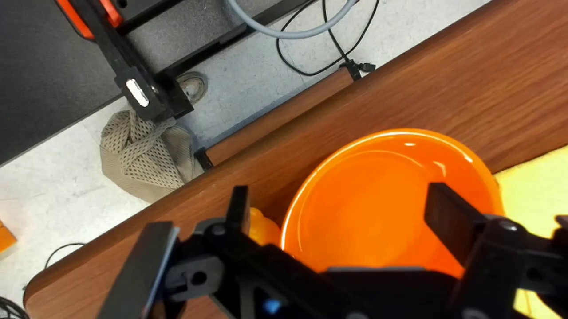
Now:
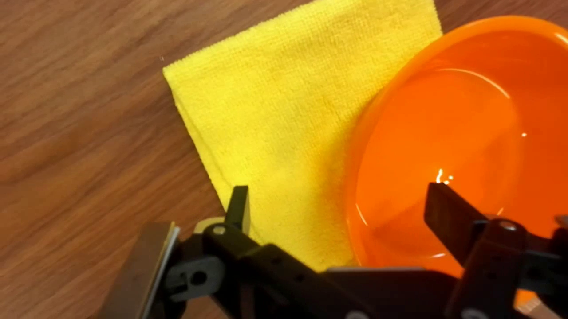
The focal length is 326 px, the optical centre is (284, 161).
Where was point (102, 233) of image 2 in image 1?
hidden
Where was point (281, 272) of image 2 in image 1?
on the gripper
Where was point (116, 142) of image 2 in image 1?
hidden
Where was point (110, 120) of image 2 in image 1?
hidden
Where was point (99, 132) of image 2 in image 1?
hidden
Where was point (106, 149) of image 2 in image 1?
hidden
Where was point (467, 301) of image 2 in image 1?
on the gripper
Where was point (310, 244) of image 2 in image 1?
hidden
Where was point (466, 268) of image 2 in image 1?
on the gripper
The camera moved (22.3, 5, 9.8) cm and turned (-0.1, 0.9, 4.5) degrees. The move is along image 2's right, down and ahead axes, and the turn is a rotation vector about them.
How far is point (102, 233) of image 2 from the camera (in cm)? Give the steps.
Match in image 1: hidden, so can't triangulate
Depth by eye ≈ 18.7 cm
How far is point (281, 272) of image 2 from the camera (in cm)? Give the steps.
Match in image 1: it moves with the camera, so can't triangulate
Depth by eye ≈ 8.6 cm
